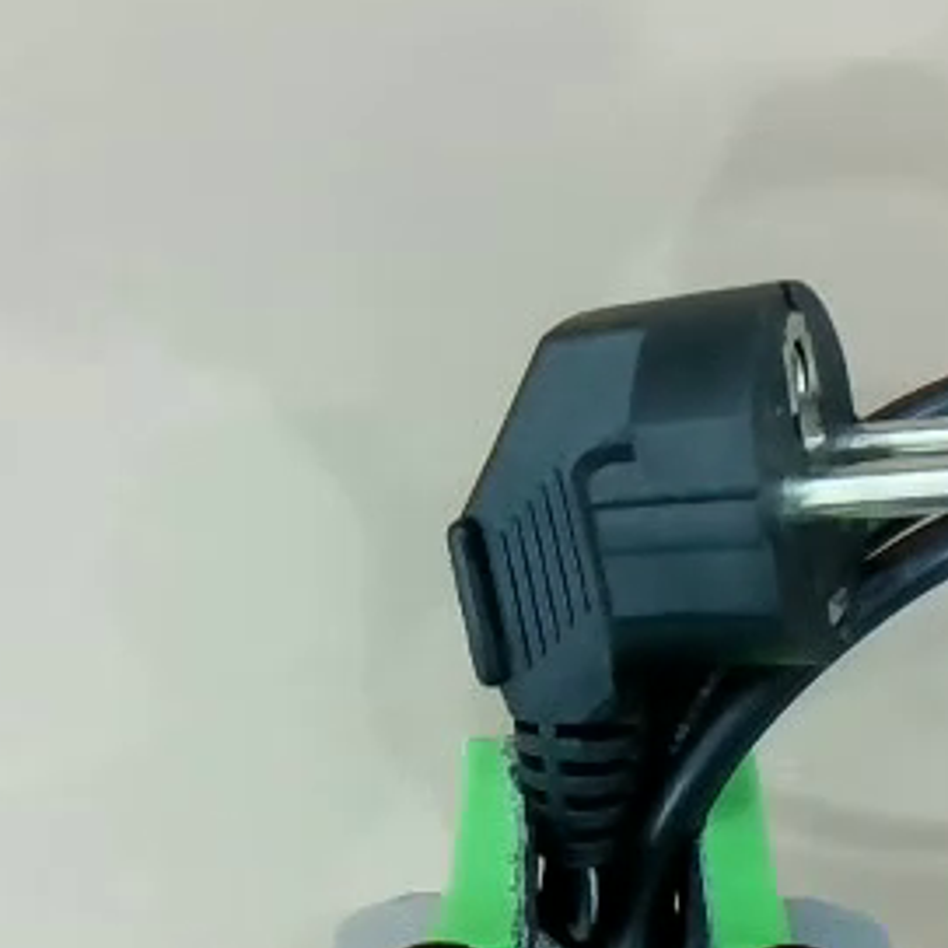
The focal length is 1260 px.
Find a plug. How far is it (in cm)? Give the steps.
Position in the image: (680, 498)
Edges: (507, 410), (778, 663)
Apparent size = sqrt((778 - 507)^2 + (663 - 410)^2) = 371 px
True size ≈ 3.5 cm
Depth = focal length * true size / apparent size = 1260 * 3.5 / 371 = 11.9 cm
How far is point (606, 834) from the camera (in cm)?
13.4
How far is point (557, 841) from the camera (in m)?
0.137
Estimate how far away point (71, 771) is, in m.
0.215
